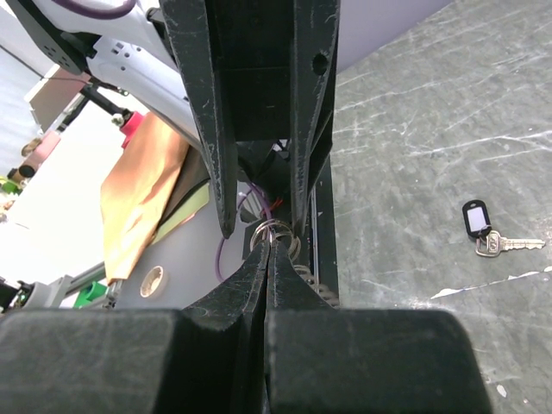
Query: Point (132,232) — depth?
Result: About 77.6 cm
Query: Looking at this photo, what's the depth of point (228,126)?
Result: About 17.5 cm
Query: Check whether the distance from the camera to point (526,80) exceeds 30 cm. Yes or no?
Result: Yes
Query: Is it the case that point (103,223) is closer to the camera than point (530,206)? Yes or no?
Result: No
